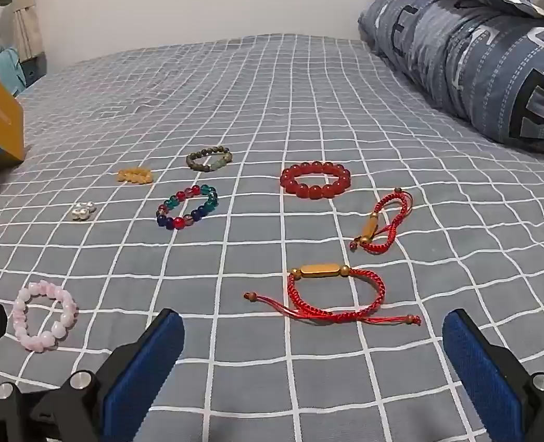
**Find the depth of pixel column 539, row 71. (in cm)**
The distance between the lens and pixel column 539, row 71 is 30.2cm.

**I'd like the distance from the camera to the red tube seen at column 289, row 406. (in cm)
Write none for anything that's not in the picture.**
none

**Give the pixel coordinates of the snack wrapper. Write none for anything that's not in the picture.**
none

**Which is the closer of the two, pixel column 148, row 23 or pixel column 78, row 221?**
Comparing pixel column 148, row 23 with pixel column 78, row 221, the nearer to the camera is pixel column 78, row 221.

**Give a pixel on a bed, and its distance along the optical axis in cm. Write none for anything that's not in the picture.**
column 411, row 135, 46.0cm

